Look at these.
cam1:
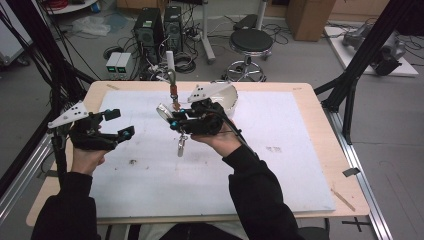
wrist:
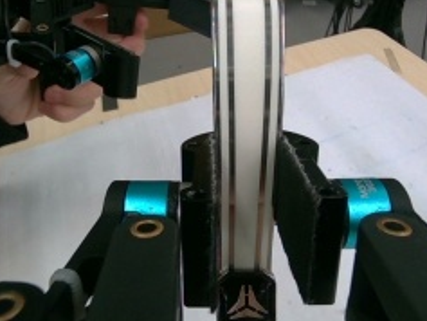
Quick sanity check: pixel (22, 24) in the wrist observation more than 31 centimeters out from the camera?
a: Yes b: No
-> b
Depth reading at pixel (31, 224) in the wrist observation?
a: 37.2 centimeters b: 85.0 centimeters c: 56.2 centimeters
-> a
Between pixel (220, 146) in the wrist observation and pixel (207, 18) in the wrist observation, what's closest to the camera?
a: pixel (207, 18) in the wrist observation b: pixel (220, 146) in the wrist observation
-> b
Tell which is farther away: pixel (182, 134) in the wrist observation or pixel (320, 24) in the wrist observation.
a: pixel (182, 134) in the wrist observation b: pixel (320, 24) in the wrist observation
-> b
